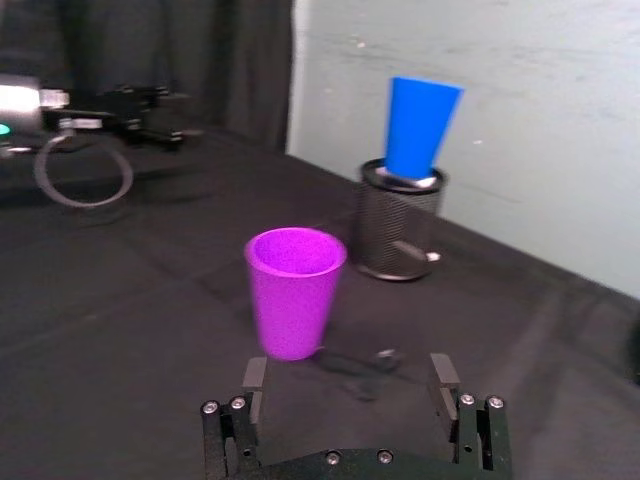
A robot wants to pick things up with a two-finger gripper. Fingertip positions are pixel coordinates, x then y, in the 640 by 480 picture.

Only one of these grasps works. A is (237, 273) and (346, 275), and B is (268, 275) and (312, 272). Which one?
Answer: A

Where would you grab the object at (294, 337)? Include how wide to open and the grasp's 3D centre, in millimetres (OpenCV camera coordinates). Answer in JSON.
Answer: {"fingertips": [[232, 282], [352, 290]], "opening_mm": 85, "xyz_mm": [-18, 32, 279]}

